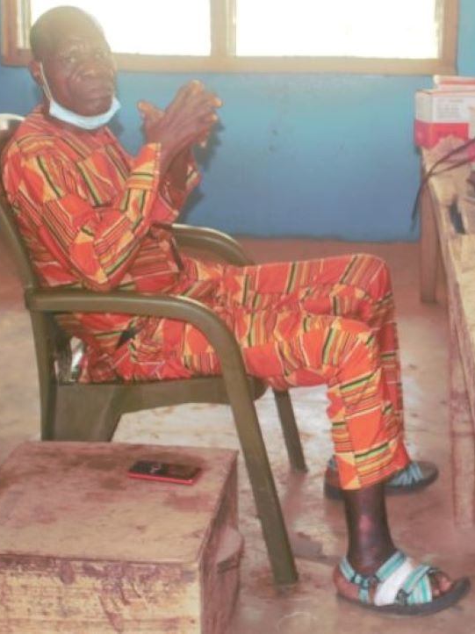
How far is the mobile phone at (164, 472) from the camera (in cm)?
196.8
